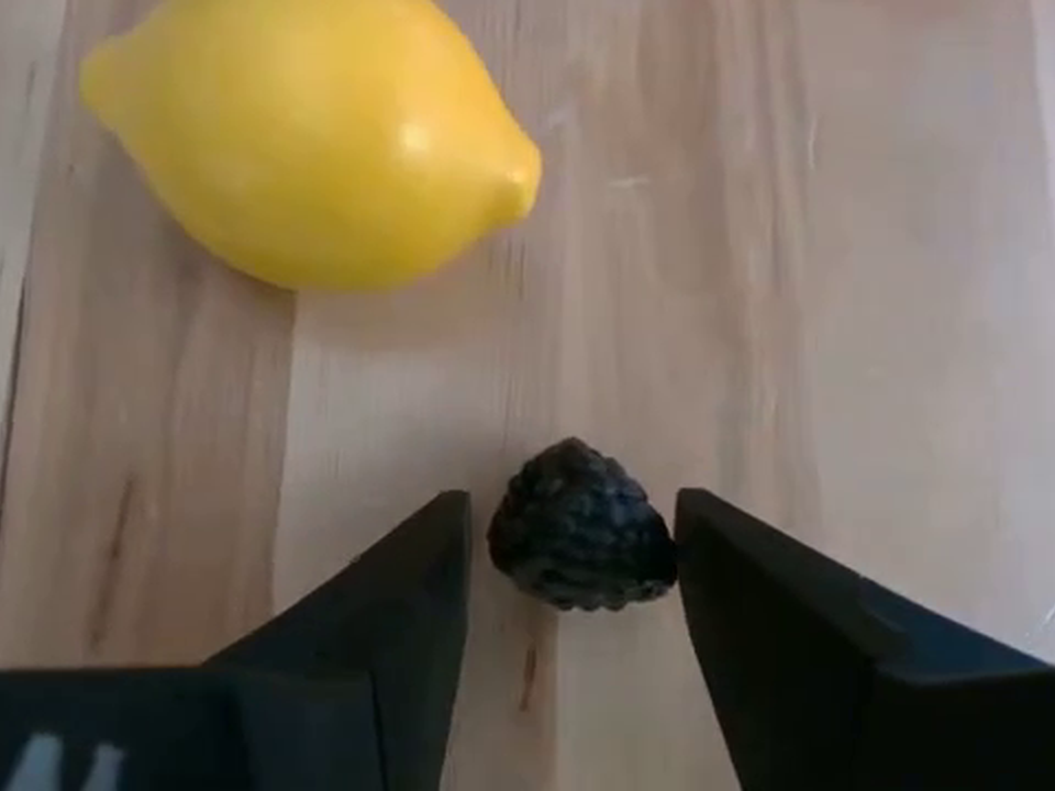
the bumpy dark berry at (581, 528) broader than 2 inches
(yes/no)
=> no
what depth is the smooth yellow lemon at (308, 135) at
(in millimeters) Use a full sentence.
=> Seen from the camera, the smooth yellow lemon at (308, 135) lies at a depth of 85 millimeters.
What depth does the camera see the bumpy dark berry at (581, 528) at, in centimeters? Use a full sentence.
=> Looking through the camera, the bumpy dark berry at (581, 528) is about 9.7 centimeters away.
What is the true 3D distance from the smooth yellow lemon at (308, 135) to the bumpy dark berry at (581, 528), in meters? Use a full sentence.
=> The distance separating the smooth yellow lemon at (308, 135) and the bumpy dark berry at (581, 528) is roughly 0.061 meters.
